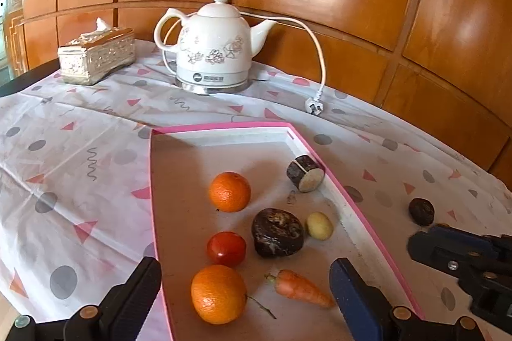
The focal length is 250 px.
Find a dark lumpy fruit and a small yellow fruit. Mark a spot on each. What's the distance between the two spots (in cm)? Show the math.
Dark lumpy fruit: at (278, 232), depth ≈ 20.3 cm
Small yellow fruit: at (319, 226), depth ≈ 22.1 cm
Offset in the image plane ≈ 4.0 cm
Depth offset = 22.1 - 20.3 = 1.8 cm
Straight-line distance = sqrt(offset in the image plane^2 + depth offset^2) = sqrt(4.0^2 + 1.8^2) = 4.4 cm
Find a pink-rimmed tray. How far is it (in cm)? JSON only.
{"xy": [371, 233], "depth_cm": 21.3}
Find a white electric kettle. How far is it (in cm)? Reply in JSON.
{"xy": [212, 45], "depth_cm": 38.1}
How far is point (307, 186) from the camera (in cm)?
27.0
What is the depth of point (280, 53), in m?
0.498
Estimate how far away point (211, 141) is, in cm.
31.3
